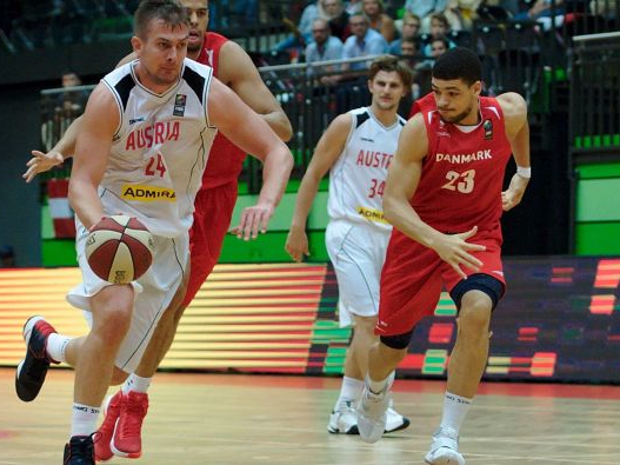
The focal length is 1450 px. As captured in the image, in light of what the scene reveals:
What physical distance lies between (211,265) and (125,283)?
184 centimetres

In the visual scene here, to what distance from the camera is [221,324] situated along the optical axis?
15.5m

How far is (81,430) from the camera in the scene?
6.10m

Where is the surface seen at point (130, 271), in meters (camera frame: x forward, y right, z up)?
(5.99, -0.74, -0.16)

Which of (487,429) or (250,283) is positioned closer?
(487,429)

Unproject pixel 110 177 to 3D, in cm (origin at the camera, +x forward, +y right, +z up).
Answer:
(678, -94, 26)

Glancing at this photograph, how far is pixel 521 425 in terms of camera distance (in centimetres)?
920

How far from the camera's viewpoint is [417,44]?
17.5 m

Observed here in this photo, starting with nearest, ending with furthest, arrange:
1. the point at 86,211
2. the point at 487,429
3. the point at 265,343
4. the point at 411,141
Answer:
the point at 86,211 < the point at 411,141 < the point at 487,429 < the point at 265,343

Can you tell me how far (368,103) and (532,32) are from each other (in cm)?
208

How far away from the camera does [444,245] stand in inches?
280

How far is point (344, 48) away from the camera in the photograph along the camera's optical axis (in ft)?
60.1

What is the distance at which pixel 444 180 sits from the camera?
744cm

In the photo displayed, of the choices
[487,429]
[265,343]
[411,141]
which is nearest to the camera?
[411,141]

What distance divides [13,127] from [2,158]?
0.87 m

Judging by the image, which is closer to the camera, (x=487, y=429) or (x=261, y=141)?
(x=261, y=141)

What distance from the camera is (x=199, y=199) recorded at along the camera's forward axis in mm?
8023

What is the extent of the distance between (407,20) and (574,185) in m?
3.18

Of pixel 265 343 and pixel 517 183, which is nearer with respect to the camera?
pixel 517 183

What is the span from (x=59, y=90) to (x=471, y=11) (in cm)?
663

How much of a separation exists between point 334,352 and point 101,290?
8600mm

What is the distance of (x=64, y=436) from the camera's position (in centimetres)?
859

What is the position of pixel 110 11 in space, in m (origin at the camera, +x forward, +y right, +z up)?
(23.89, -3.30, 3.65)
